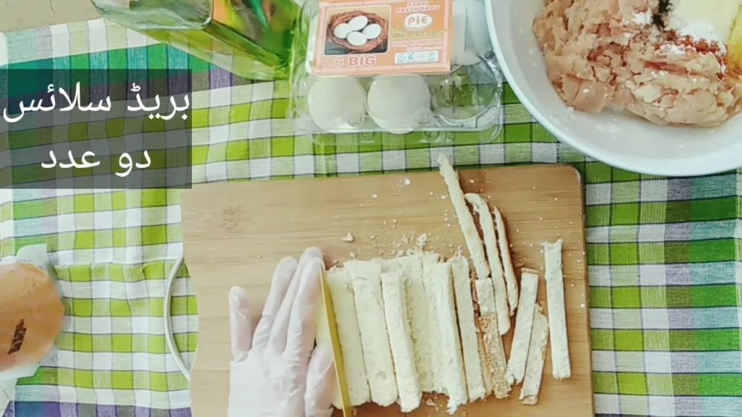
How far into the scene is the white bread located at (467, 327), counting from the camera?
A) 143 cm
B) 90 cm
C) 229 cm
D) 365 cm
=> B
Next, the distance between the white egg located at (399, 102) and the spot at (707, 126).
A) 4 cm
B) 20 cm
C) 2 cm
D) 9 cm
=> B
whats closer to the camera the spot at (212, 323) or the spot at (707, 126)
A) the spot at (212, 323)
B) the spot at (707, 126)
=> B
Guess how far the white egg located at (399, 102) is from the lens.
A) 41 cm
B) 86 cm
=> B
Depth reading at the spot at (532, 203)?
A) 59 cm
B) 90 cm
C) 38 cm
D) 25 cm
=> B
